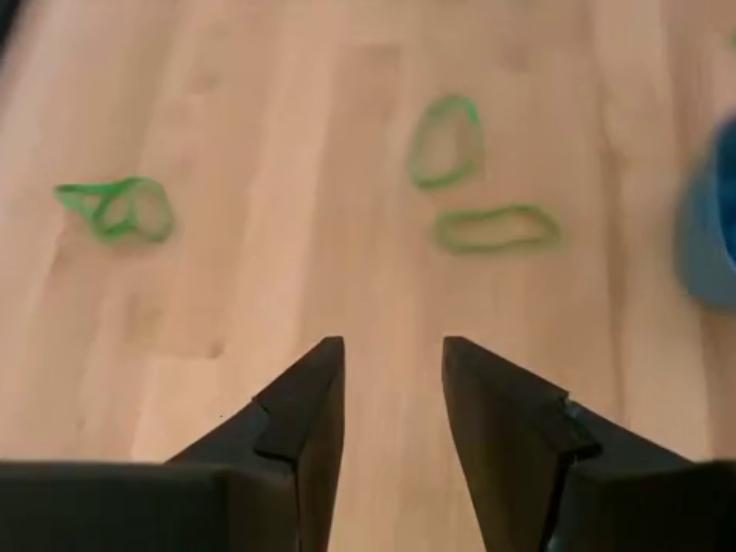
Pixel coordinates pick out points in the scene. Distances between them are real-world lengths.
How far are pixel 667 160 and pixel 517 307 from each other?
0.141 meters

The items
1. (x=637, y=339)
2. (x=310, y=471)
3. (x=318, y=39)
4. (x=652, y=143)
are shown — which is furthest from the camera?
(x=318, y=39)

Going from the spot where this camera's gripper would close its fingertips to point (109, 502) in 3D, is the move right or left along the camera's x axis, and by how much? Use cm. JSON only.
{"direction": "left", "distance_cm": 2.4}

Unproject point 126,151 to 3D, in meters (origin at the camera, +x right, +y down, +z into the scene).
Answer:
(-0.185, -0.096, 0.372)

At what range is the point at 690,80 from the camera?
34.3cm

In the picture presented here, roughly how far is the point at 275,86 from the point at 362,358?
0.220 meters

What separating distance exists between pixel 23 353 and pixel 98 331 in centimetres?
5.5

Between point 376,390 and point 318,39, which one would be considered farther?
point 318,39

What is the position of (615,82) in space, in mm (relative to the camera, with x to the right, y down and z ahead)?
(171, -134, 349)

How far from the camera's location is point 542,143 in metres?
0.338

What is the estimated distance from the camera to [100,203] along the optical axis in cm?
35.8

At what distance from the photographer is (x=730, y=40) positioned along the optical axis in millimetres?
350

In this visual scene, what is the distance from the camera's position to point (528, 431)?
6.9 centimetres

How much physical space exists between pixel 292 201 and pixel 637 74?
0.254m

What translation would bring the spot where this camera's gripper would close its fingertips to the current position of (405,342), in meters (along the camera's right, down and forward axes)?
(0.017, 0.020, 0.192)

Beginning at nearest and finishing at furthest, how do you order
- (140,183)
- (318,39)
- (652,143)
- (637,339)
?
(637,339) → (652,143) → (140,183) → (318,39)

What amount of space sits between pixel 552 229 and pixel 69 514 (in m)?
0.317

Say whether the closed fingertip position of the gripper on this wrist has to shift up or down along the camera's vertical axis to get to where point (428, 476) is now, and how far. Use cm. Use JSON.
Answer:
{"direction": "down", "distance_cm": 9.1}

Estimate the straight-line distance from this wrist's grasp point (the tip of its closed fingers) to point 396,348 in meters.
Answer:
0.193

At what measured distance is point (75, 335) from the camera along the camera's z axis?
1.065 ft

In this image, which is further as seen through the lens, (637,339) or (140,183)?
(140,183)

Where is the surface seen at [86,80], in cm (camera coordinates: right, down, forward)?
(-23.3, -16.2, 40.1)

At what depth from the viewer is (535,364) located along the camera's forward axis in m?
0.290

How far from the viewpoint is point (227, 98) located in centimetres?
37.9

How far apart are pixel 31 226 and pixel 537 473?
40.4cm

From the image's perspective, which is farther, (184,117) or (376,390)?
(184,117)

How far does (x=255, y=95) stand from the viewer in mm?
377
